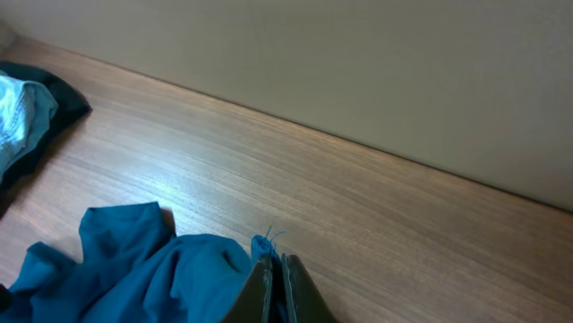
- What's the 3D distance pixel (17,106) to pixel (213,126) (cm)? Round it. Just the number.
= 37
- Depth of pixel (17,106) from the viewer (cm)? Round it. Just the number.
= 54
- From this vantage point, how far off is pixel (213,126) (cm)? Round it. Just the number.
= 58
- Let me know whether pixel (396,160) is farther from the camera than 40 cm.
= yes
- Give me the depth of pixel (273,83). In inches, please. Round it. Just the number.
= 19
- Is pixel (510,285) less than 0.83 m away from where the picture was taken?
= yes
